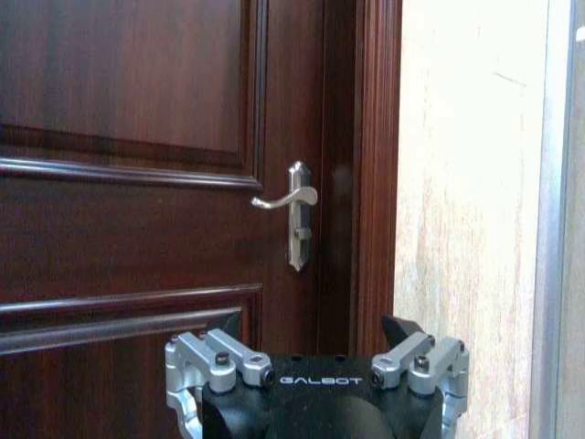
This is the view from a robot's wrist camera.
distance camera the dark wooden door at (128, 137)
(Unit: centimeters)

Its depth is about 42.1 cm.

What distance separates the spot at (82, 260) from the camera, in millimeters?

The camera is 398 mm from the spot at (82, 260).

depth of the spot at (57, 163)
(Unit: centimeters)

The camera is 38.5 cm from the spot at (57, 163).

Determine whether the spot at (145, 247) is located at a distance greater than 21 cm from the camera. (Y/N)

Y

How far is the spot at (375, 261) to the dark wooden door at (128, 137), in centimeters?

approx 39.5 cm

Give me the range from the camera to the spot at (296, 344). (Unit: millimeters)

The camera is 546 mm from the spot at (296, 344).

